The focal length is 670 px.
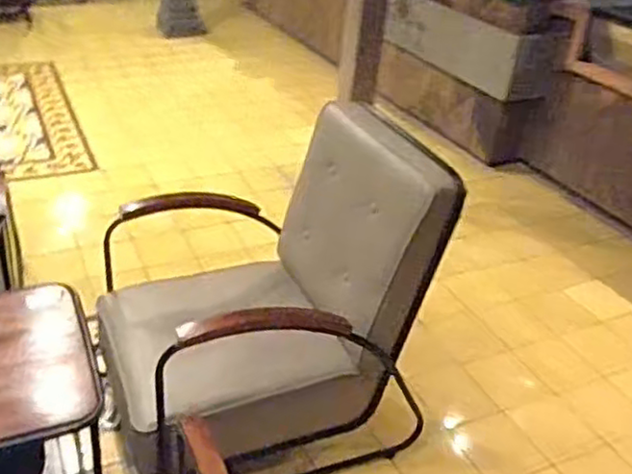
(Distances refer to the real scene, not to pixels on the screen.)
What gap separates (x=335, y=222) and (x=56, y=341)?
2.458 feet

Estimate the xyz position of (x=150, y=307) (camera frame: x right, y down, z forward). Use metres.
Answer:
(-0.427, 0.181, 1.722)

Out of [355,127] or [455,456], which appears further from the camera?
[455,456]

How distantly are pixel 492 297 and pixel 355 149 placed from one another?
0.949 m

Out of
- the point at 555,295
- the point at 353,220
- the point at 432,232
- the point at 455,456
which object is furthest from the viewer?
the point at 555,295

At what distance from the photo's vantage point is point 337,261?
1.705 meters

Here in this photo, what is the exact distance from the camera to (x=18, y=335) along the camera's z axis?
5.106 ft

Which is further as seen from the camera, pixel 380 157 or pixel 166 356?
pixel 380 157

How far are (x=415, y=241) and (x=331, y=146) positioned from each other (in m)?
0.370

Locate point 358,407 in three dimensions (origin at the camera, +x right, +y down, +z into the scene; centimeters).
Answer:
(9.9, 40.6, 165.5)

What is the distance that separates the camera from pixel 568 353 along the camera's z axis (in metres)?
2.336

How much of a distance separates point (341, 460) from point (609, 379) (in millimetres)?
1059

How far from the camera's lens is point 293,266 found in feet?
5.990

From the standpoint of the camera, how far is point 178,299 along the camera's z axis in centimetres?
173.8

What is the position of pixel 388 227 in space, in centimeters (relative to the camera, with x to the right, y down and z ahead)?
(16.3, -2.3, 155.2)

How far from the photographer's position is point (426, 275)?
155.2 cm

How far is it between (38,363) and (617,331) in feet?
6.158

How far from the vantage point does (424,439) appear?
1876 millimetres

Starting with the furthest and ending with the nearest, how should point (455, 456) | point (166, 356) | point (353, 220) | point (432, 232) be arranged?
1. point (455, 456)
2. point (353, 220)
3. point (432, 232)
4. point (166, 356)

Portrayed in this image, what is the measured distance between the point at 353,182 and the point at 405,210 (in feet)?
0.672

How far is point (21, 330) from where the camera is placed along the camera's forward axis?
1556 millimetres

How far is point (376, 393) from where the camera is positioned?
5.474 ft

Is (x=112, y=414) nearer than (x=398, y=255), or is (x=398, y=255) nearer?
(x=398, y=255)
